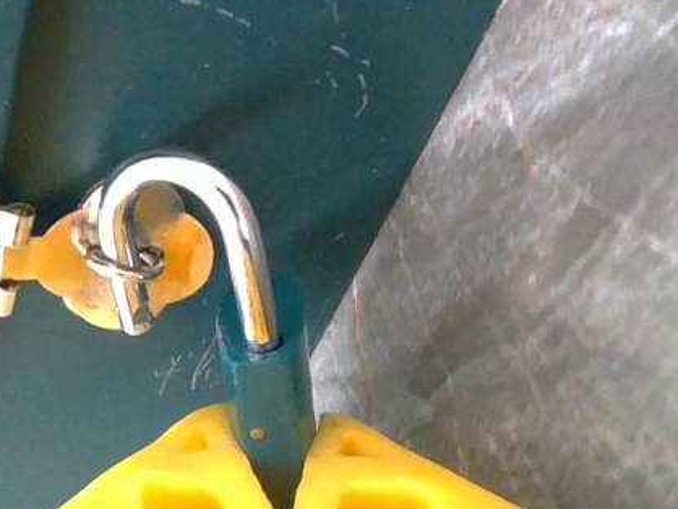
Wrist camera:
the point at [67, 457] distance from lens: 4.3 in.
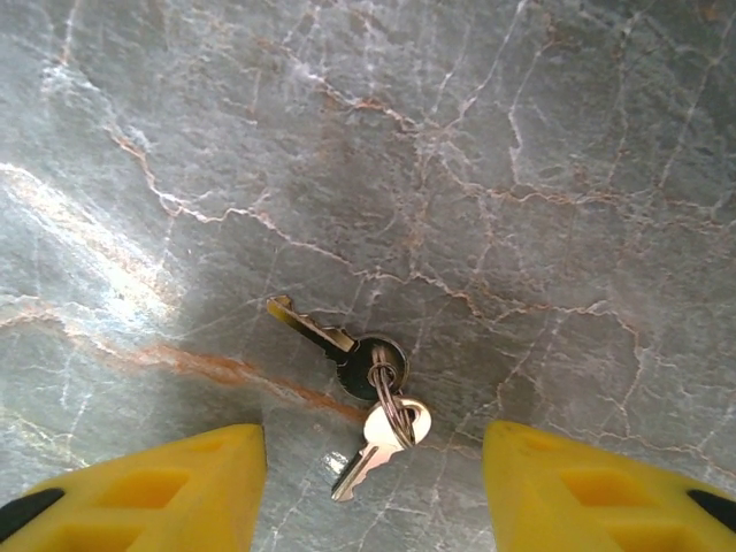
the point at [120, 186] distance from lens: 3.0 in.
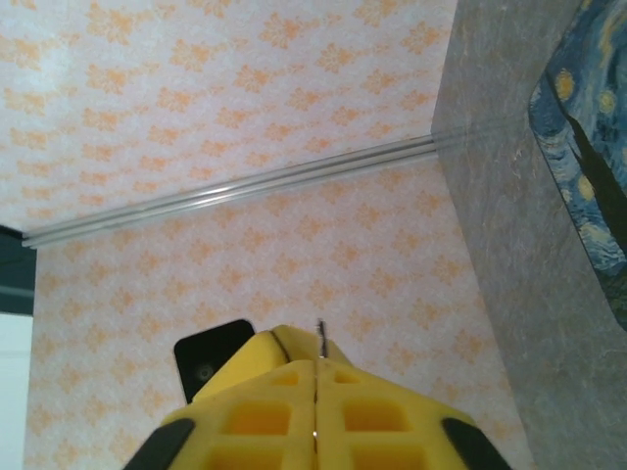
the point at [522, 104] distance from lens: 14.3 in.
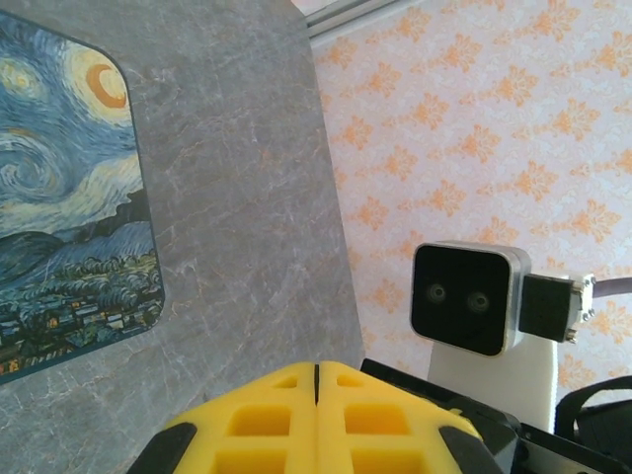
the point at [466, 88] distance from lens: 23.2 in.
